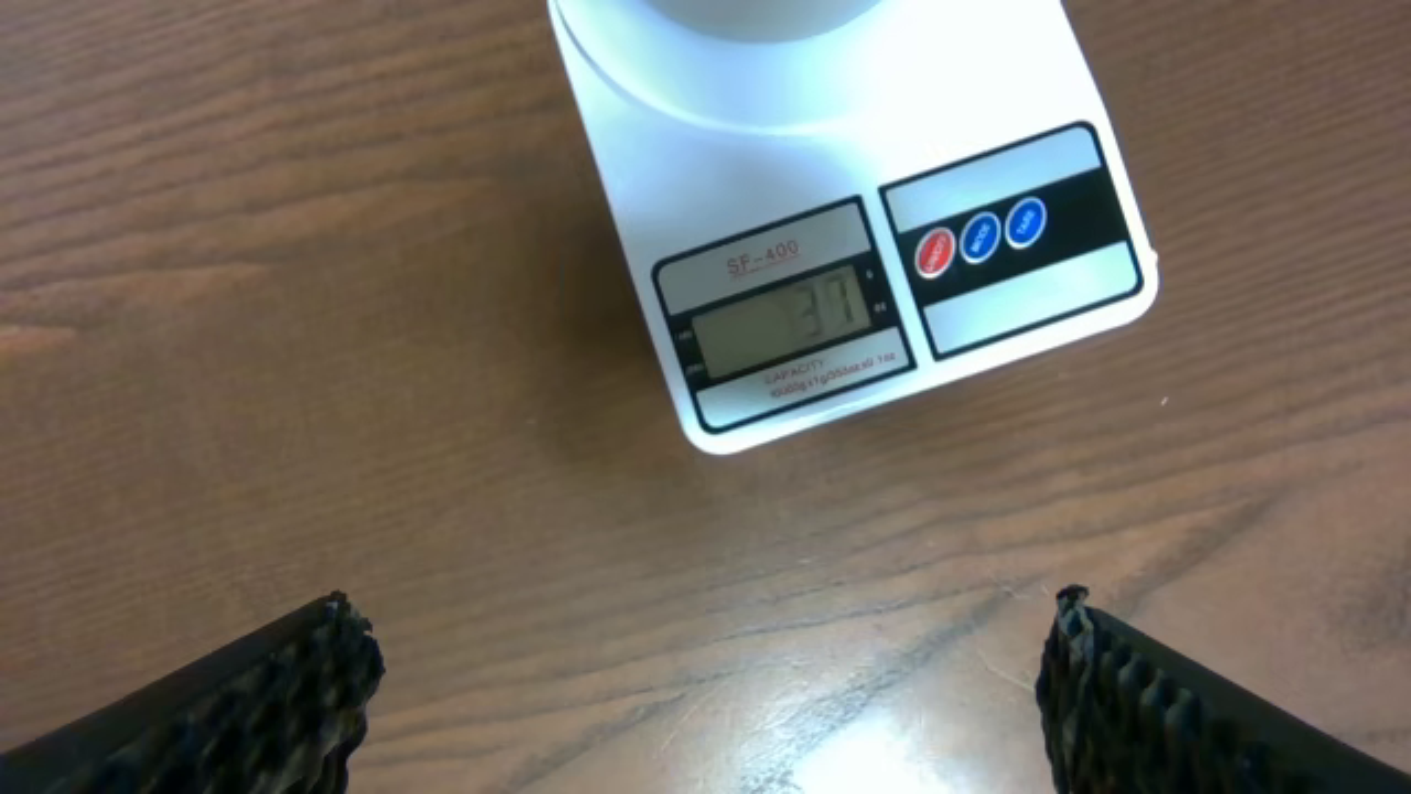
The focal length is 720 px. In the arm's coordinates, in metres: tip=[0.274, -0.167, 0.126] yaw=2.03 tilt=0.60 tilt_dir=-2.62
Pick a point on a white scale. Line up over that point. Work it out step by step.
White scale: pixel (874, 201)
Spot straight below the gripper: (727, 562)
Error right in the image ≈ 0.045 m
Error up in the image ≈ 0.108 m
Image right, in the arm's axes = (cos(yaw), sin(yaw)) = (cos(2.03), sin(2.03)) = (-0.443, 0.896)
Image up, in the arm's axes = (-sin(yaw), cos(yaw)) = (-0.896, -0.443)
Move = error right × image right + error up × image up = 0.045 × (-0.443, 0.896) + 0.108 × (-0.896, -0.443) = (-0.117, -0.008) m
Target = tip + move = (0.274, -0.167) + (-0.117, -0.008) = (0.157, -0.175) m
Distance to move = √((-0.117)² + (-0.008)²) = 0.117 m
Already lined up (within 0.02 m)? 0.117 ≥ 0.02, so no
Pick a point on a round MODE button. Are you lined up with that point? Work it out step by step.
Round MODE button: pixel (1026, 223)
Spot straight below the gripper: (727, 562)
Error right in the image ≈ 0.091 m
Error up in the image ≈ 0.102 m
Image right, in the arm's axes = (cos(yaw), sin(yaw)) = (cos(2.03), sin(2.03)) = (-0.443, 0.896)
Image up, in the arm's axes = (-sin(yaw), cos(yaw)) = (-0.896, -0.443)
Move = error right × image right + error up × image up = 0.091 × (-0.443, 0.896) + 0.102 × (-0.896, -0.443) = (-0.132, 0.036) m
Target = tip + move = (0.274, -0.167) + (-0.132, 0.036) = (0.142, -0.131) m
Distance to move = √((-0.132)² + 0.036²) = 0.137 m
Lined up (within 0.02 m)? 0.137 ≥ 0.02, so no
